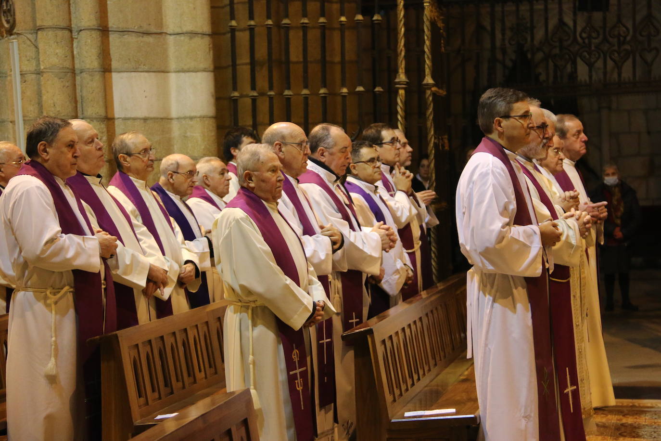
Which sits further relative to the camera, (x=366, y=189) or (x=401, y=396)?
(x=366, y=189)

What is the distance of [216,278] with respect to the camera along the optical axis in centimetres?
1197

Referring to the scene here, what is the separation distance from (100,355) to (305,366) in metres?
1.01

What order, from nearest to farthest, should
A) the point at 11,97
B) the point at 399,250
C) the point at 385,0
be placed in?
1. the point at 399,250
2. the point at 11,97
3. the point at 385,0

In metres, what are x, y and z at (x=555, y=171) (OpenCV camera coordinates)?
(1.48, -0.32, 10.37)

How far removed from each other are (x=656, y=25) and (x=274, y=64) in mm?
9658

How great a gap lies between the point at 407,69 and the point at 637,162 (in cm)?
440

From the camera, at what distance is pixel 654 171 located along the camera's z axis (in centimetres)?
2383

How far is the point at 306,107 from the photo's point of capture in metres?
13.6

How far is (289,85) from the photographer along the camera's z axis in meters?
13.6

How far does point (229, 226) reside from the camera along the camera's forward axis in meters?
7.36

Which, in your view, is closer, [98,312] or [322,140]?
[98,312]

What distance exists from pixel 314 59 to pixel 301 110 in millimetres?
528

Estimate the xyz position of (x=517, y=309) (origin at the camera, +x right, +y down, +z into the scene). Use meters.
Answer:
(0.87, 0.41, 7.36)

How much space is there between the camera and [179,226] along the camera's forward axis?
449 inches

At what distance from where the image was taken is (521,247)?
718 centimetres

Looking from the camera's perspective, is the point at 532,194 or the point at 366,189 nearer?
the point at 532,194

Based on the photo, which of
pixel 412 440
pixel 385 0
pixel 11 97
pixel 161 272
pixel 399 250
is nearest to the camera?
pixel 412 440

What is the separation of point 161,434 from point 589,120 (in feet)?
67.9

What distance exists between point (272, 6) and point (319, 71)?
80 centimetres

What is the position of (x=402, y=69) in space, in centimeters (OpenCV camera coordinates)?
(59, -122, 1282)

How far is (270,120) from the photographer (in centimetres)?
1375

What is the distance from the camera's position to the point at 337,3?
15.6 m
